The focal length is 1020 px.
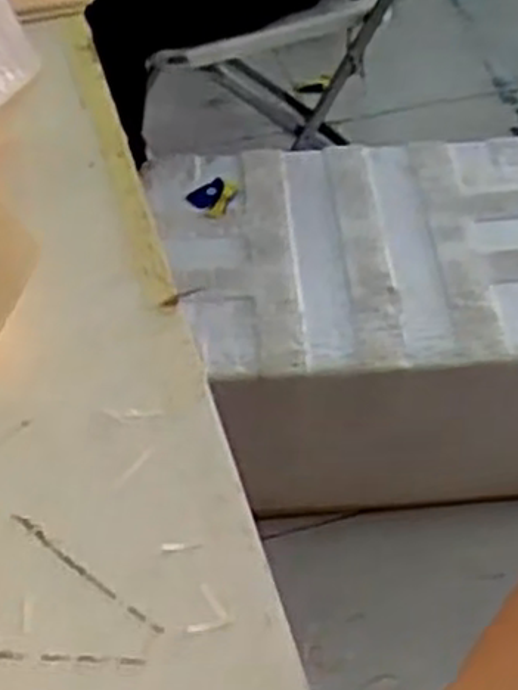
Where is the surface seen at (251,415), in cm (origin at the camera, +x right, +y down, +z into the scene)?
(-0.9, 8.4, 121.2)

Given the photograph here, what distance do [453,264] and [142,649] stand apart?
0.917 meters

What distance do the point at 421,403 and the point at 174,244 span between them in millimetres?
377

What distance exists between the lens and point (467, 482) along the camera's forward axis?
1332 millimetres

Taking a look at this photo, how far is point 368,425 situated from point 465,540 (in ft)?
0.739

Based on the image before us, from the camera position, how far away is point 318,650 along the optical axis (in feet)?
4.015

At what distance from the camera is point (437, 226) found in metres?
1.350

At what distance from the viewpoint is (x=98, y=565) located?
0.483 metres

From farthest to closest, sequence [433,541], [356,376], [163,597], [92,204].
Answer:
[433,541] → [356,376] → [92,204] → [163,597]

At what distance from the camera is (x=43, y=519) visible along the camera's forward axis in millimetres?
503

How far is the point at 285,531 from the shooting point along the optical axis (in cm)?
132.5

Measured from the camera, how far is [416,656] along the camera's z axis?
1.211 meters

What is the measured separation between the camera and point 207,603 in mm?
466

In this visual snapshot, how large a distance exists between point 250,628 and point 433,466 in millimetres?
883

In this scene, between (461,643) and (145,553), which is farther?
(461,643)

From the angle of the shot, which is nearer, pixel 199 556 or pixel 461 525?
pixel 199 556

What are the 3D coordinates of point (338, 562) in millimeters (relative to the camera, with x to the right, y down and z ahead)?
(104, 284, 1307)

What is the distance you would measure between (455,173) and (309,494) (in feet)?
1.599

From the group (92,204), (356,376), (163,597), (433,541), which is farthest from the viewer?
(433,541)

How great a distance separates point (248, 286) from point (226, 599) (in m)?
0.811

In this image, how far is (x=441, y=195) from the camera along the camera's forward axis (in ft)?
4.560

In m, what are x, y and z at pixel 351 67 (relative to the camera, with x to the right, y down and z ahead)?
(0.144, -0.427, 1.592)

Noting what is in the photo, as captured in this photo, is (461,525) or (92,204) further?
(461,525)
